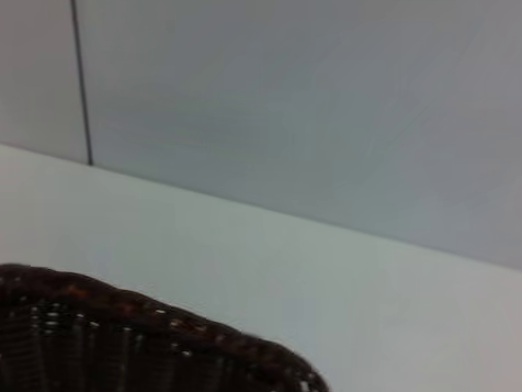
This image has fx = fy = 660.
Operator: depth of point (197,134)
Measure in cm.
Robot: 47.8 cm
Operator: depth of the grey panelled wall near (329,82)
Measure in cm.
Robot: 42.2 cm
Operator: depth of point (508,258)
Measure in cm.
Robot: 50.0 cm
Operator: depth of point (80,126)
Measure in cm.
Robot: 49.8 cm
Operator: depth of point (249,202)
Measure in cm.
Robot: 51.9 cm
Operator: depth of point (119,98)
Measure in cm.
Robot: 47.0 cm
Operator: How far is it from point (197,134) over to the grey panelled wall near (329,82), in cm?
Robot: 10.8 cm
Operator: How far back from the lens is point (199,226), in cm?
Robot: 50.2 cm
